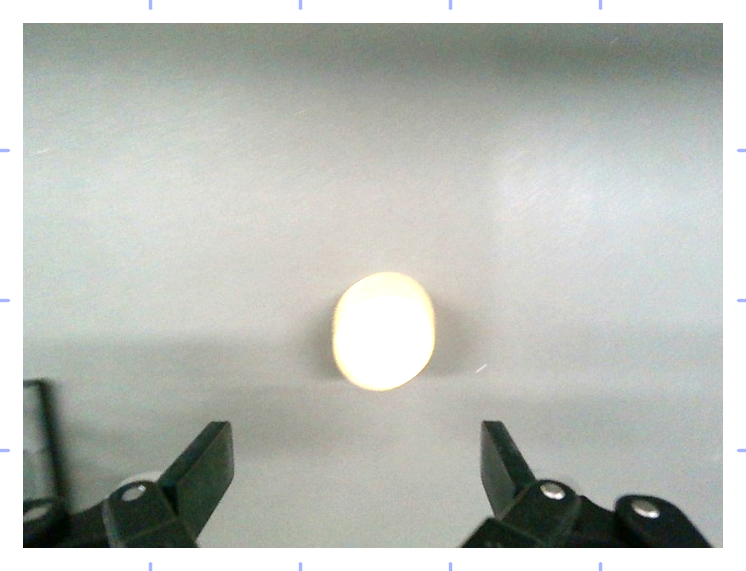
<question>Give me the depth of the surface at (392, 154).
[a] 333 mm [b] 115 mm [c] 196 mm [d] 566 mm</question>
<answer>a</answer>
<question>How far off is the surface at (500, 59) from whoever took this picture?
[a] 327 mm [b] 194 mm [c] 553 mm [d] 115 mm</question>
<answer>a</answer>
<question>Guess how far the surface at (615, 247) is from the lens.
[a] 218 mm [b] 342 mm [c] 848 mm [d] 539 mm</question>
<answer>b</answer>
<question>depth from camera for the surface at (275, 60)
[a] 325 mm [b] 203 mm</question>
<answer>a</answer>
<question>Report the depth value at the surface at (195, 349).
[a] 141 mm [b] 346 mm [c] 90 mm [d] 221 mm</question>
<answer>b</answer>
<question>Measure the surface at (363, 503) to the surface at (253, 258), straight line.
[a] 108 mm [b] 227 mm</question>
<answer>b</answer>
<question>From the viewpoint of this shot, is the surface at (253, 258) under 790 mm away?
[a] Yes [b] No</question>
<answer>a</answer>
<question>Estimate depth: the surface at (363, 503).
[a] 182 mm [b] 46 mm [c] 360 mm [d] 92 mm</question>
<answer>c</answer>
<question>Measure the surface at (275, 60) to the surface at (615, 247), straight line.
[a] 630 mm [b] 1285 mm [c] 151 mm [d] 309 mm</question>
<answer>d</answer>
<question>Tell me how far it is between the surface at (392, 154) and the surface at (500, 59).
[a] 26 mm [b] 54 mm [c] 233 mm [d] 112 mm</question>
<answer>d</answer>
